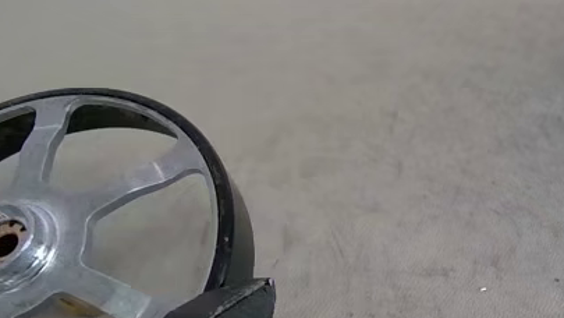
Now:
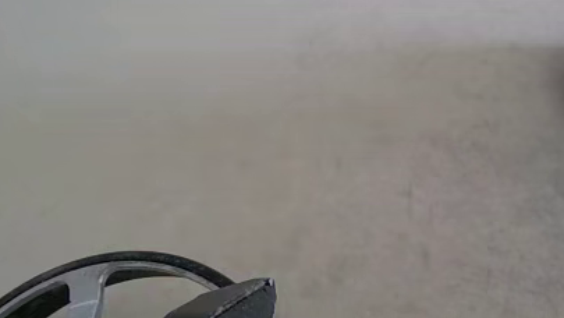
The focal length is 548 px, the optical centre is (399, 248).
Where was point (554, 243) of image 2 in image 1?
[530, 175]
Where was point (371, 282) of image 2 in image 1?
[340, 182]
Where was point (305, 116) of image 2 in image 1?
[307, 37]
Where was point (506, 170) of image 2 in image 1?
[495, 108]
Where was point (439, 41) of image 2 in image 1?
out of view
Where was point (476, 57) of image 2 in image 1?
[487, 11]
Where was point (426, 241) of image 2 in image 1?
[403, 157]
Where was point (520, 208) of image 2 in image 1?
[501, 141]
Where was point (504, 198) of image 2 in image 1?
[488, 131]
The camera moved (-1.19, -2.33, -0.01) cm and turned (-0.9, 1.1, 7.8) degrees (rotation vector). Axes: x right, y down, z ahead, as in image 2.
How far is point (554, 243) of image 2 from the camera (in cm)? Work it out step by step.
Same point in image 1: (530, 175)
Lens distortion: small
Without the rotation = (530, 175) rotated by (0.9, -1.1, -7.8) degrees = (508, 150)
Disparity in y = 150 - 243 = -93 px
Pixels from centre = 150 - 248 = -98 px
Depth = (focal length * move down - pixels from centre * move ahead) / disparity = (548 * (-2.33) - (-98) * (-0.01)) / (-93) = (-1276.84 - 0.98) / (-93) = -1277.82 / (-93) = 13.7 cm
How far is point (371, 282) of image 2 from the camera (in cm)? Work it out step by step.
Same point in image 1: (340, 182)
Lens distortion: small
Without the rotation = (340, 182) rotated by (0.9, -1.1, -7.8) degrees = (320, 182)
Disparity in y = 182 - 282 = -100 px
Pixels from centre = 182 - 248 = -66 px
Depth = (focal length * move down - pixels from centre * move ahead) / disparity = (548 * (-2.33) - (-66) * (-0.01)) / (-100) = (-1276.84 - 0.66) / (-100) = -1277.5 / (-100) = 12.8 cm
